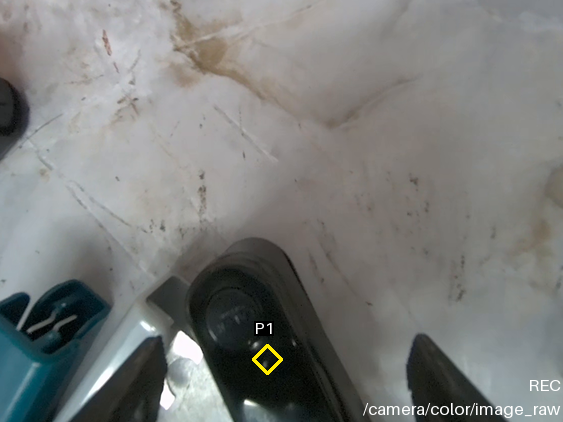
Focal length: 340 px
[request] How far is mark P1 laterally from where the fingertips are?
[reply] Left by 0.6 centimeters.
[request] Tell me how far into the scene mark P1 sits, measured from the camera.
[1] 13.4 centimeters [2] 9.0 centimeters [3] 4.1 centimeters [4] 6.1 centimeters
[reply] [2]
